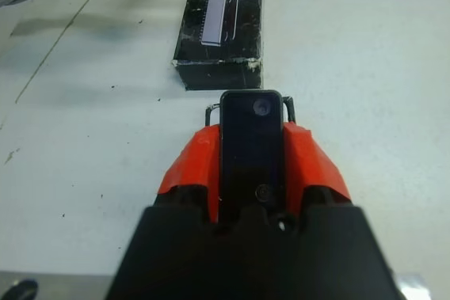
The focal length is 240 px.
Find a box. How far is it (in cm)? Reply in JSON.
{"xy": [219, 48], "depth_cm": 14.5}
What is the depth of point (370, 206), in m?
0.126
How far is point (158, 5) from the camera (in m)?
0.208
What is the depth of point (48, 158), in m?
0.150
